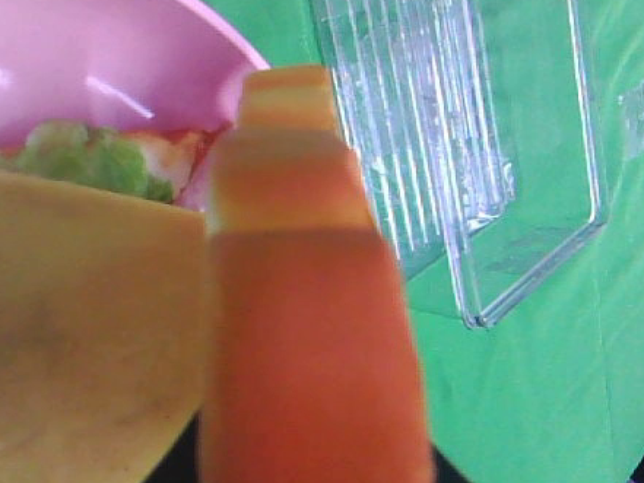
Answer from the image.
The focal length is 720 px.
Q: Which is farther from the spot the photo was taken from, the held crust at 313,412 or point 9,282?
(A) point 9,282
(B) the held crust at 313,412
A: A
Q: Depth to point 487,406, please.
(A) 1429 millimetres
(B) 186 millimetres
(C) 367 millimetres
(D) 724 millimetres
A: C
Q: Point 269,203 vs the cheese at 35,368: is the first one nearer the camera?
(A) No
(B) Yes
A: B
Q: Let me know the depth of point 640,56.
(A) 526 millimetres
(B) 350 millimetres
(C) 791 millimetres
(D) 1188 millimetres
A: A
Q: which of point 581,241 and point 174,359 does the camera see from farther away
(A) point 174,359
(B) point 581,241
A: B
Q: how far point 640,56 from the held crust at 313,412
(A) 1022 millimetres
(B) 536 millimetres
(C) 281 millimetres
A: B
